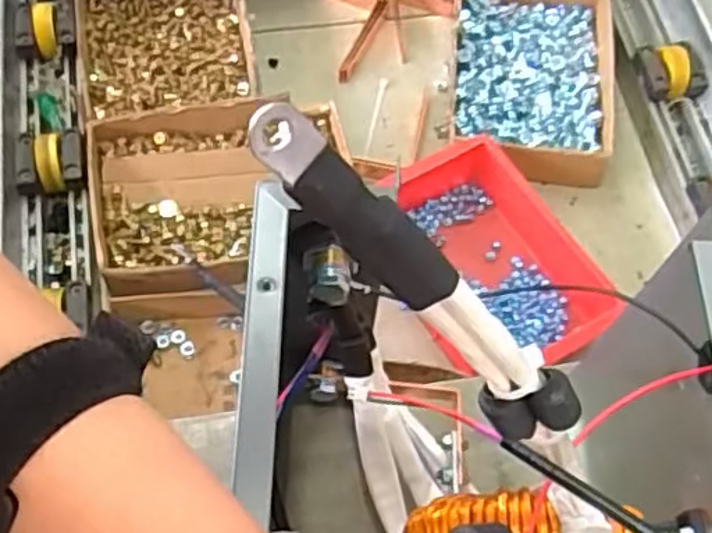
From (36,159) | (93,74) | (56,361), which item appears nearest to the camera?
(56,361)

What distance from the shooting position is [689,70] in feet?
2.51

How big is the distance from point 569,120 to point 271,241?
49.0 centimetres

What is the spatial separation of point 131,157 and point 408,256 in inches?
21.81

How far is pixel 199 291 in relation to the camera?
64.3 cm

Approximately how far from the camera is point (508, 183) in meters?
0.72

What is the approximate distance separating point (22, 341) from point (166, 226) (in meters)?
0.49

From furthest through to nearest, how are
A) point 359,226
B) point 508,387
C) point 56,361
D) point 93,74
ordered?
point 93,74 → point 508,387 → point 56,361 → point 359,226

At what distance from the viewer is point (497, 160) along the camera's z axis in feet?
2.33

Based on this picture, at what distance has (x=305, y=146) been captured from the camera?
16.6 cm

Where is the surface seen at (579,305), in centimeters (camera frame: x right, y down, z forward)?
(18.8, 3.3, 68.7)

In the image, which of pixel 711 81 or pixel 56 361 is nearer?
pixel 56 361

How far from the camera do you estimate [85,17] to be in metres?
0.79

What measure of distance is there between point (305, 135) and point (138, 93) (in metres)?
0.62

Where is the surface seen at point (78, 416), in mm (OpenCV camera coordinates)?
(-69, 38, 202)

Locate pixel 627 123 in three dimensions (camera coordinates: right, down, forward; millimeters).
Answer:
(253, -132, 777)

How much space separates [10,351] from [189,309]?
1.480 ft

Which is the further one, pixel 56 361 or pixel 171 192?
pixel 171 192

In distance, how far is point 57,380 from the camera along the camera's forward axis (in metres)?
0.20

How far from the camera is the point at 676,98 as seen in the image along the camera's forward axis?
2.530ft

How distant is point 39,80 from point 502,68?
0.42m

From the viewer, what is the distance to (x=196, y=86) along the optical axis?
765 mm
